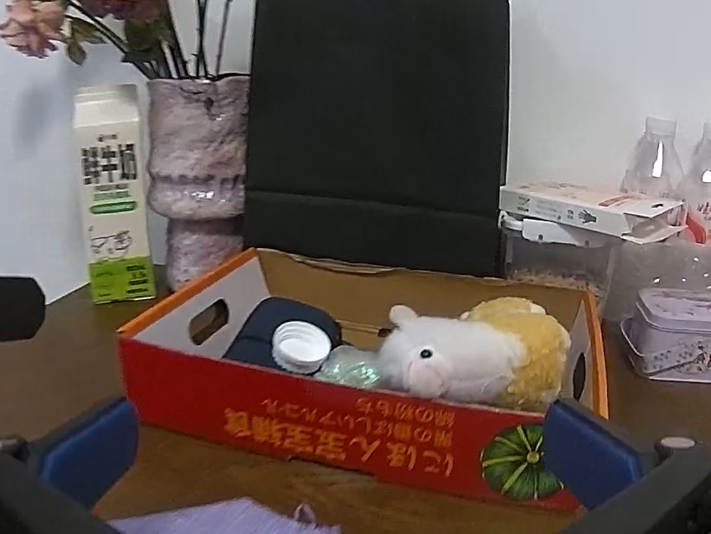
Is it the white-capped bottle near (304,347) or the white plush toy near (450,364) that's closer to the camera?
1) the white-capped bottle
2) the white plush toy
2
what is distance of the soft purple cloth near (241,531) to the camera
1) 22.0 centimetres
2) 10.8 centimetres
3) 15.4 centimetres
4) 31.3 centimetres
4
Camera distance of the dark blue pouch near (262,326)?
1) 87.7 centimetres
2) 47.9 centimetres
2
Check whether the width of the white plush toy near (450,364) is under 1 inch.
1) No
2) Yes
1
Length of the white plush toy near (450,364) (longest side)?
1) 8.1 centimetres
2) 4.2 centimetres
1
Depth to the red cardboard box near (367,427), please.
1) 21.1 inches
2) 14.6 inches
2
